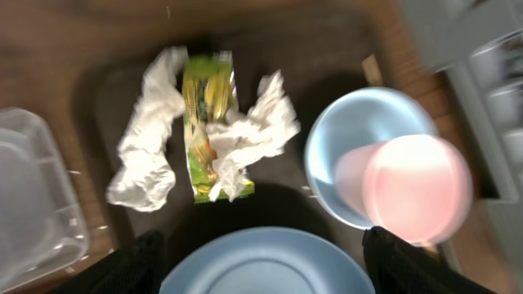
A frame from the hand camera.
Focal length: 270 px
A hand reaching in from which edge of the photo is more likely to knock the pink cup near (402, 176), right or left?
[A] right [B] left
[A]
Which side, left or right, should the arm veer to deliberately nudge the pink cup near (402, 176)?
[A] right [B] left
[A]
